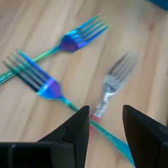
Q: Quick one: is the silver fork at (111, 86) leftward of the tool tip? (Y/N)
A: N.
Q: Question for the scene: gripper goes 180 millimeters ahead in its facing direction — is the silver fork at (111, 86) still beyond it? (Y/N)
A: N.
